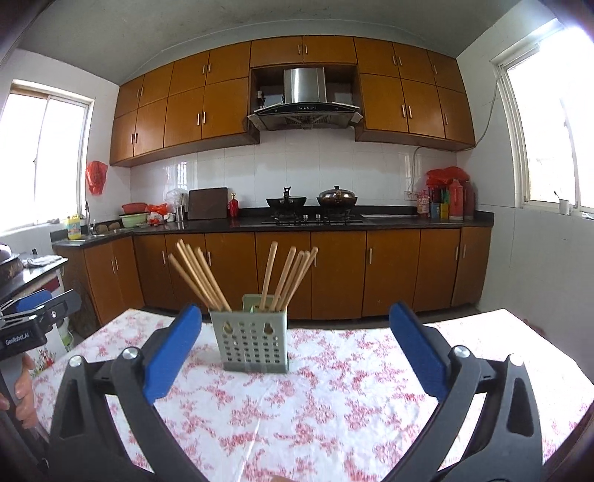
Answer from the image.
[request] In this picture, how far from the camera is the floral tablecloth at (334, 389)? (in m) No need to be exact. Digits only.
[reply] 0.3
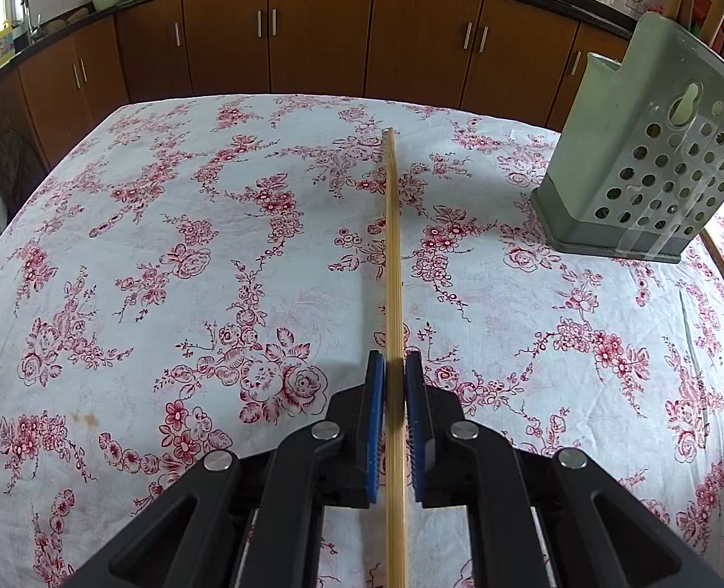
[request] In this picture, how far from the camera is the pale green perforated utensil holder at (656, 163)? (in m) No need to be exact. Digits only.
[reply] 0.1
